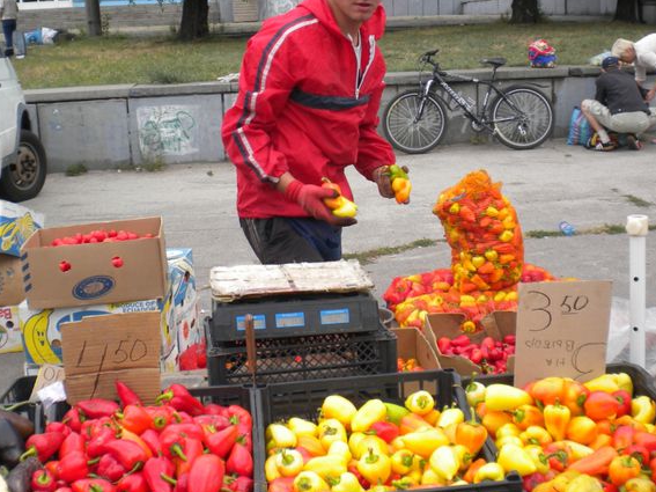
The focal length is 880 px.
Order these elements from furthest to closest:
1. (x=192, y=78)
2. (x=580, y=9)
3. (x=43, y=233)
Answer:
(x=580, y=9)
(x=192, y=78)
(x=43, y=233)

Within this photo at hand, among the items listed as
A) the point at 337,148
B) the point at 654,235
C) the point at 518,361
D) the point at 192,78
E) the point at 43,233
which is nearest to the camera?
the point at 518,361

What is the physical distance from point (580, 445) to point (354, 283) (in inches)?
34.9

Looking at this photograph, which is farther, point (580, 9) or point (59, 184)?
point (580, 9)

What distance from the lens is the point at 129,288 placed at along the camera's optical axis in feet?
14.4

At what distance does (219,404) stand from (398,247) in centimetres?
477

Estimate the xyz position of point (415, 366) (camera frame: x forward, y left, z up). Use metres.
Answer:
(4.09, -0.40, -0.55)

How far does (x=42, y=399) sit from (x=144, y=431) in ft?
1.54

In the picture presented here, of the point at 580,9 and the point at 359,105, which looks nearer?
the point at 359,105

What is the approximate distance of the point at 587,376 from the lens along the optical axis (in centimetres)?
296

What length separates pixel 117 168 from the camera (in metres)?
11.7

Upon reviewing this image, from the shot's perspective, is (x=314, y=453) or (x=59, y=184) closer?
(x=314, y=453)

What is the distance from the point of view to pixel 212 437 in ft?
8.35

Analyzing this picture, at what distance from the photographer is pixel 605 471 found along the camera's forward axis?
8.11 feet

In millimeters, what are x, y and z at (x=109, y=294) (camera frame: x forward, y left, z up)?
(4370, 1093, -243)

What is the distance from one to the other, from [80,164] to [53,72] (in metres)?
5.28

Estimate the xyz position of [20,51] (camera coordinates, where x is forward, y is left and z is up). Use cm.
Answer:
(2127, 756, 477)

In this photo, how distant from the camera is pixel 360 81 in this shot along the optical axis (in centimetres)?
357

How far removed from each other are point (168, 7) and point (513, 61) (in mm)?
28410

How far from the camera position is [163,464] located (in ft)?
8.02

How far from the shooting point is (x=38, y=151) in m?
9.90

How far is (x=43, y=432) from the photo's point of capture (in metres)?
2.75

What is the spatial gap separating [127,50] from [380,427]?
755 inches
